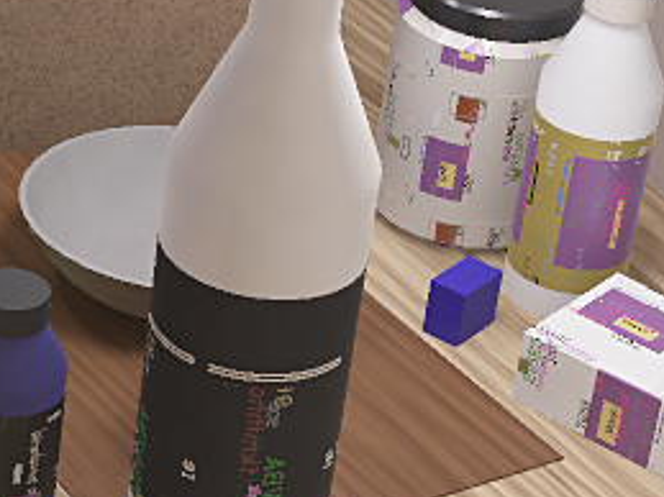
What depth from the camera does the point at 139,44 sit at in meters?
1.30

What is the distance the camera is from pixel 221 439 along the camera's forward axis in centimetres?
98.0

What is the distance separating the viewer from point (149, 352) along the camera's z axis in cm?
99.1

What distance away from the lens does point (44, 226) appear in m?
1.22

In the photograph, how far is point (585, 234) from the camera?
4.041 feet

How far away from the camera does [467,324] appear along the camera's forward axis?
4.014 feet

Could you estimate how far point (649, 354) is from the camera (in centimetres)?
117.2

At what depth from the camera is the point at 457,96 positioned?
4.107ft

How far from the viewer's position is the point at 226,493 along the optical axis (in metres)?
0.99
